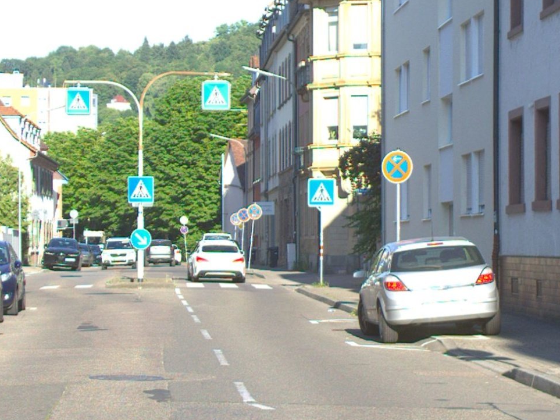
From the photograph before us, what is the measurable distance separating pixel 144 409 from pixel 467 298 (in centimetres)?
1206

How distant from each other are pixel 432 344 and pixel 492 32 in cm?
1385

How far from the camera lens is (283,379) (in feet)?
67.5

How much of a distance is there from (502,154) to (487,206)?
2356 millimetres

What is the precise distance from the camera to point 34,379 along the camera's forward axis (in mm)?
20280

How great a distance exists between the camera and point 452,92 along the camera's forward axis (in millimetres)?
45866

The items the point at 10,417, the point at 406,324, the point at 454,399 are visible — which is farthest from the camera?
the point at 406,324

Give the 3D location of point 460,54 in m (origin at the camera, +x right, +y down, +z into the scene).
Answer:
(4.09, -3.48, 45.40)

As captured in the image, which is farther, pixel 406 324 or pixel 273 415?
pixel 406 324

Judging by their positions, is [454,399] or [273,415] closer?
[273,415]

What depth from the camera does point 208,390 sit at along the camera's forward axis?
61.0 feet

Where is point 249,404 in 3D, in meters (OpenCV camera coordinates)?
(-0.27, 1.69, 17.49)

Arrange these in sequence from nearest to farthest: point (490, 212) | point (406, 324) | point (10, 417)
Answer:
point (10, 417), point (406, 324), point (490, 212)

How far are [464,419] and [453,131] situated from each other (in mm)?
29256

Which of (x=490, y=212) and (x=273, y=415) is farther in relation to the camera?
(x=490, y=212)

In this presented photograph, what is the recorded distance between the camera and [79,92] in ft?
209

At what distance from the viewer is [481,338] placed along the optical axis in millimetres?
28219

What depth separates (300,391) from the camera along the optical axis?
744 inches

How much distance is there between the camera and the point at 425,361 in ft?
80.3

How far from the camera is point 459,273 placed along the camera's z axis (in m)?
28.1

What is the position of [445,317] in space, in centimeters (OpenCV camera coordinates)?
(232, 150, 2796)

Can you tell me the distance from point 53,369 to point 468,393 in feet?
16.7

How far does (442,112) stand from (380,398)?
96.8 ft
